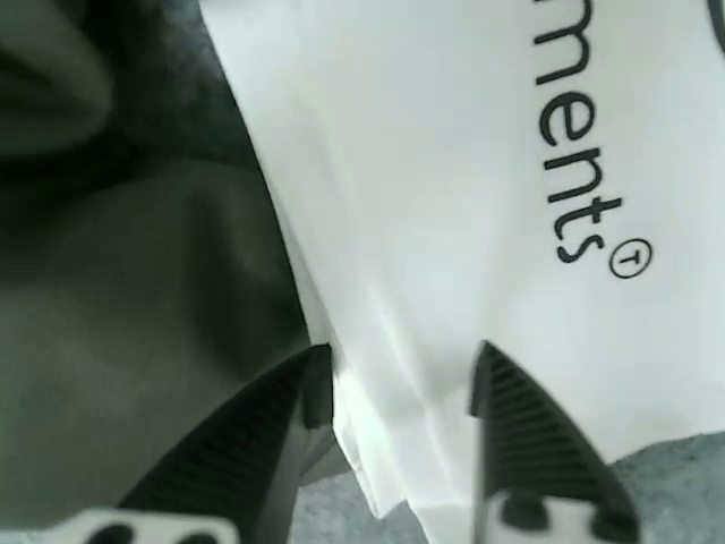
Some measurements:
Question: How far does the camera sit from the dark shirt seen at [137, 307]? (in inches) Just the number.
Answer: 3.6

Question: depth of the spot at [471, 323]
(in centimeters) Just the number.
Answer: 13.4

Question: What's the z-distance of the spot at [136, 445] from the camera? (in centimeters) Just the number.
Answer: 10.5

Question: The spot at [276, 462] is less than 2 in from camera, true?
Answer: No.

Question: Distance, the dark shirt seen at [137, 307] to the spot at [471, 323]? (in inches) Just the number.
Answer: 3.2

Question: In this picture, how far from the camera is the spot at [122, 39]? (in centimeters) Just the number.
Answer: 11.1

